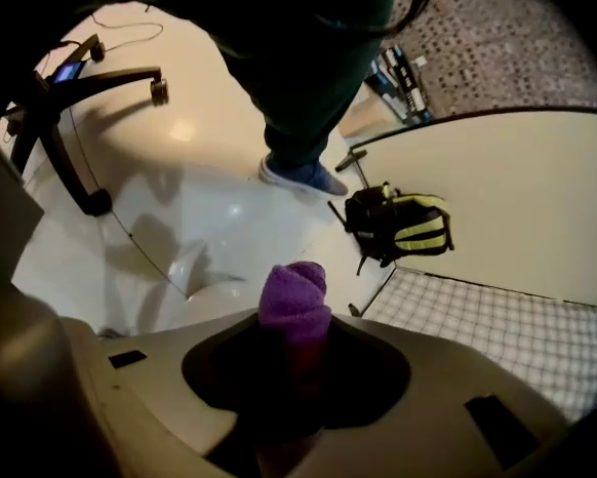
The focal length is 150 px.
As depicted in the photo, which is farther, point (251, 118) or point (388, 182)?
point (388, 182)

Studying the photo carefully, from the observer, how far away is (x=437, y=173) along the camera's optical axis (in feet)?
1.419

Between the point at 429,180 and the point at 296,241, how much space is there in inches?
22.45

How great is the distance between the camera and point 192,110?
0.319 meters

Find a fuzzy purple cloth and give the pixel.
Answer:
(294, 301)

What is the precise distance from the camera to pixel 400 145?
477 mm

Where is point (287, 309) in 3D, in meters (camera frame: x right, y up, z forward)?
(-0.006, -0.039, 0.081)

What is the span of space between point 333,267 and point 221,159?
2.011 feet

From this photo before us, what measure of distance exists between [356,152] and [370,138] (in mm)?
93

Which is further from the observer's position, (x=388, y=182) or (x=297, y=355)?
(x=388, y=182)

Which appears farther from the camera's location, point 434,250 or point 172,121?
point 434,250

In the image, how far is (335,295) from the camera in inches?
28.92

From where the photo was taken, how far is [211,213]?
0.403m

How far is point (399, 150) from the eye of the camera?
19.41 inches

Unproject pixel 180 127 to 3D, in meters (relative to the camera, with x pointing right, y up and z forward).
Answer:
(-0.335, 0.312, 0.313)

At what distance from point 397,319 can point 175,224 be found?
1.041 meters

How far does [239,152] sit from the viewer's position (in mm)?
420

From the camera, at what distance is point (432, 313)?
62.1cm
